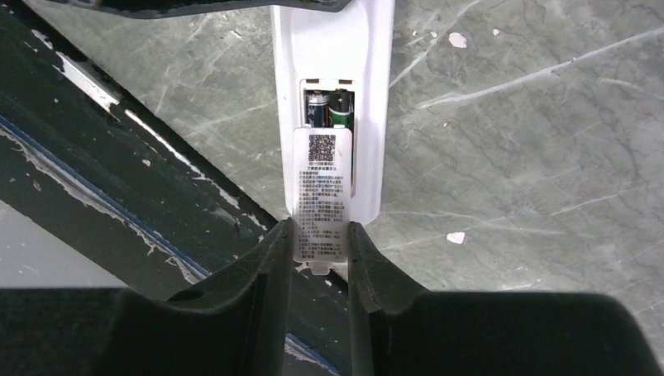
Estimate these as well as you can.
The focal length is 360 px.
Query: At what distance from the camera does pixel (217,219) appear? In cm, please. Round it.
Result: 22
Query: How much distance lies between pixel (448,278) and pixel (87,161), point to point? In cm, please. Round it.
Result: 23
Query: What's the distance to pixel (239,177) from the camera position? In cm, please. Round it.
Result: 20
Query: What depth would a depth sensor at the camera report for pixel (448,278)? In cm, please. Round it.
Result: 22
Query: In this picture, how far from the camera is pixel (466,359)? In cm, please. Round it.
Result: 3
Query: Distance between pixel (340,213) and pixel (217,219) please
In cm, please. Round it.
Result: 10
